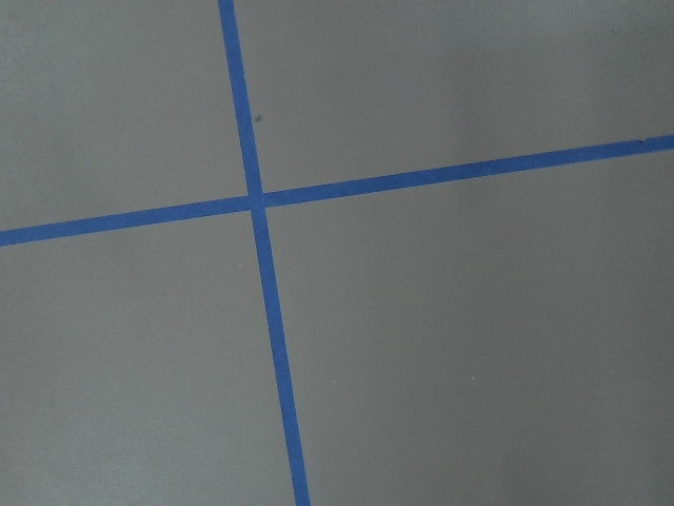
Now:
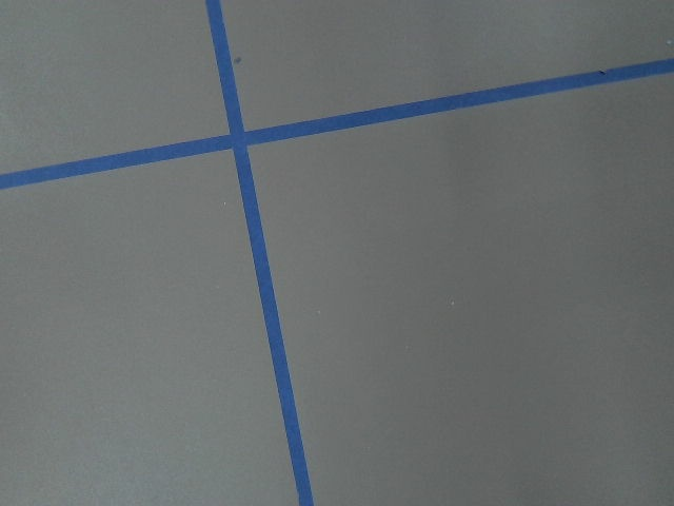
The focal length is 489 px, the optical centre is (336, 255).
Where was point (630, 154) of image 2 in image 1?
[666, 228]
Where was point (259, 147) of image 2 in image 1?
[278, 209]
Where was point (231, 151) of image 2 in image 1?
[248, 212]
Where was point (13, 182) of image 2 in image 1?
[23, 238]
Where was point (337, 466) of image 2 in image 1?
out of view
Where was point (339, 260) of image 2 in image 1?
[357, 329]
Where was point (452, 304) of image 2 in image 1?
[472, 378]
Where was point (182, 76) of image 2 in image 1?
[200, 133]
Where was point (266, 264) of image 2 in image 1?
[281, 330]
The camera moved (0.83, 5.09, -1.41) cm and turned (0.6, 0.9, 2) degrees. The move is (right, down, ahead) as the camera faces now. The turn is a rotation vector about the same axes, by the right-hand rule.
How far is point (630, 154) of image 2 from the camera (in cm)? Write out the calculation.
Same point in image 1: (666, 228)
Lens distortion: small
Without the rotation = (666, 228) rotated by (-0.6, -0.9, -2) degrees = (654, 222)
Disparity in y = 222 - 154 = 68 px
Pixels from centre = 222 - 255 = -33 px
Depth = (focal length * move down - pixels from centre * move ahead) / disparity = (489 * 5.09 - (-33) * (-1.41)) / 68 = (2489.01 - 46.53) / 68 = 2442.48 / 68 = 35.9 cm
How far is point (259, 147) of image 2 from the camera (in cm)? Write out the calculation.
Same point in image 1: (278, 209)
Lens distortion: small
Without the rotation = (278, 209) rotated by (-0.6, -0.9, -2) degrees = (269, 216)
Disparity in y = 216 - 147 = 69 px
Pixels from centre = 216 - 255 = -39 px
Depth = (focal length * move down - pixels from centre * move ahead) / disparity = (489 * 5.09 - (-39) * (-1.41)) / 69 = (2489.01 - 54.99) / 69 = 2434.02 / 69 = 35.3 cm
